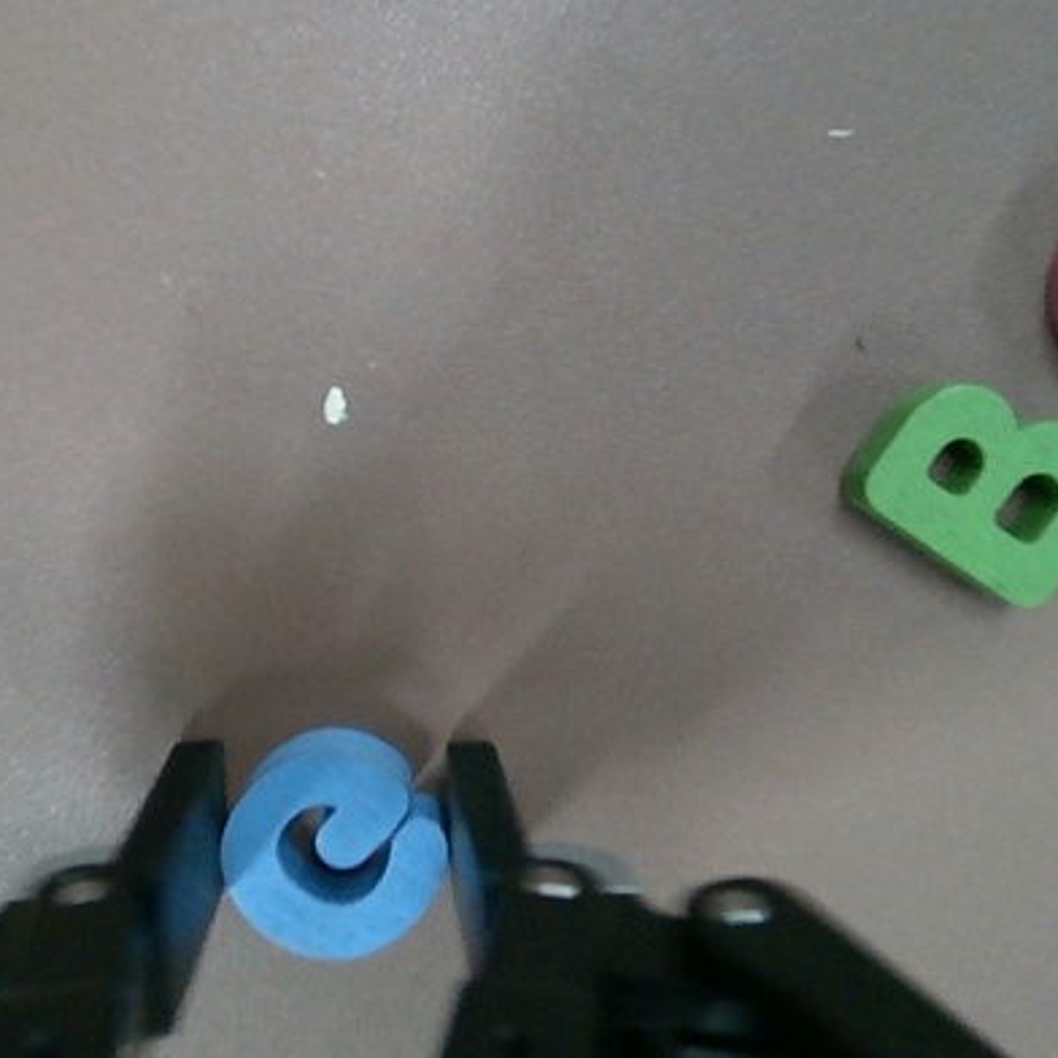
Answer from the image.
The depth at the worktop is 14.8cm.
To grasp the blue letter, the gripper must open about 3.1cm.
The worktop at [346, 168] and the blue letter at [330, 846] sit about 9.7cm from each other.
